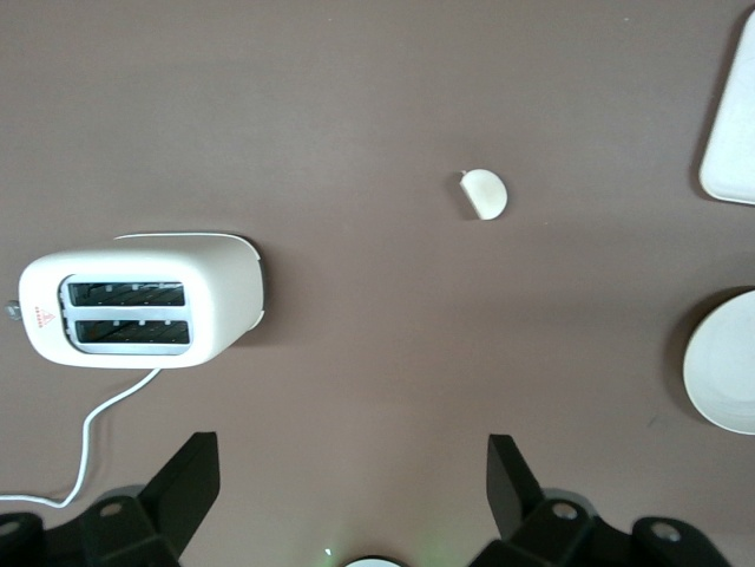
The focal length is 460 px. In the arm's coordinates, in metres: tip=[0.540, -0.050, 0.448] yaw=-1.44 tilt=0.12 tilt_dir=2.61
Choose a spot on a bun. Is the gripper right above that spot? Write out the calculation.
Bun: pixel (484, 195)
Spot straight below the gripper: (398, 273)
Offset right in the image ≈ 0.105 m
Offset up in the image ≈ 0.098 m
Image right, in the arm's axes = (cos(yaw), sin(yaw)) = (cos(-1.44), sin(-1.44)) = (0.130, -0.991)
Image up, in the arm's axes = (-sin(yaw), cos(yaw)) = (0.991, 0.130)
Move = offset right × image right + offset up × image up = 0.105 × (0.130, -0.991) + 0.098 × (0.991, 0.130) = (0.111, -0.091) m
Goal = tip + move = (0.540, -0.050) + (0.111, -0.091) = (0.651, -0.141) m
Length of the move = √(0.111² + (-0.091)²) = 0.144 m
Lined up (within 0.02 m)? 0.144 ≥ 0.02, so no
